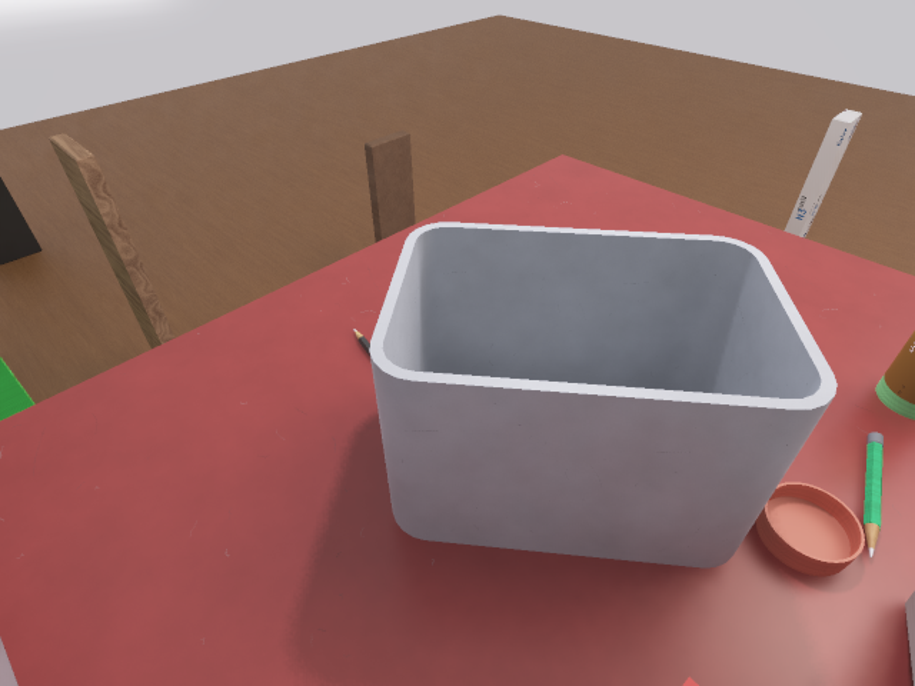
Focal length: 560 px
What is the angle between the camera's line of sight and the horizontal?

41 deg

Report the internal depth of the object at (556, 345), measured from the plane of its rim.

15 centimeters

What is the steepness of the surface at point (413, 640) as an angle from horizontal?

0 deg

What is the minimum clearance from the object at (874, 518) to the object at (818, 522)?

1 centimeter

